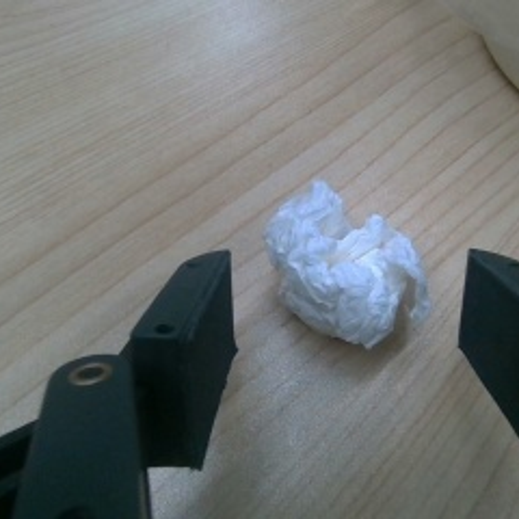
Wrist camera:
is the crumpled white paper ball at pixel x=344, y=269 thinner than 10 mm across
no
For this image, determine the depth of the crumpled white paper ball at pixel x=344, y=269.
Depth: 9 cm.
